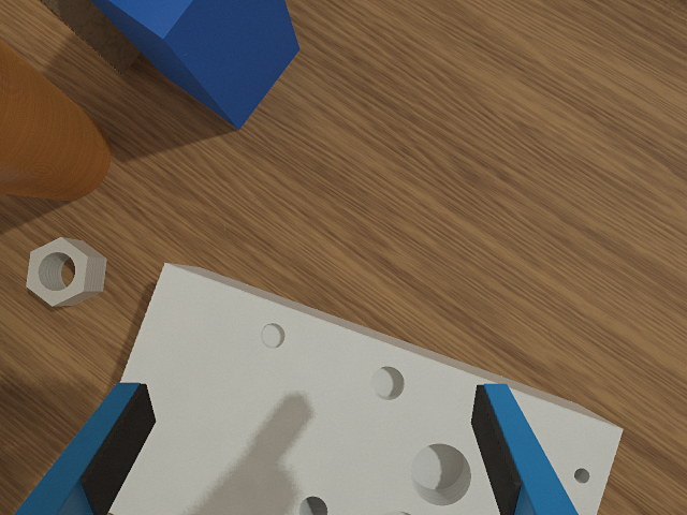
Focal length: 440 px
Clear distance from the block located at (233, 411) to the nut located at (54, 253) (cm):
4.8
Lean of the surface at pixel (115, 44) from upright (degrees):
13
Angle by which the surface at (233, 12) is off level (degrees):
90
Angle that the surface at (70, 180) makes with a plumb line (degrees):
7
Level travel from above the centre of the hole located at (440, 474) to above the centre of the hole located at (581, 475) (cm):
5.8
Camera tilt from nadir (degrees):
6
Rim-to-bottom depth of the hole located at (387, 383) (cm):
0.7
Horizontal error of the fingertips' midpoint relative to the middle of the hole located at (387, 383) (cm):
2.5
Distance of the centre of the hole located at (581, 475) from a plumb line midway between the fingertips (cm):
11.3
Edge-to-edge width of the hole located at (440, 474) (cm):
2.6
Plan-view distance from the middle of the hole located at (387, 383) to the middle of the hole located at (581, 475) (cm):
8.8
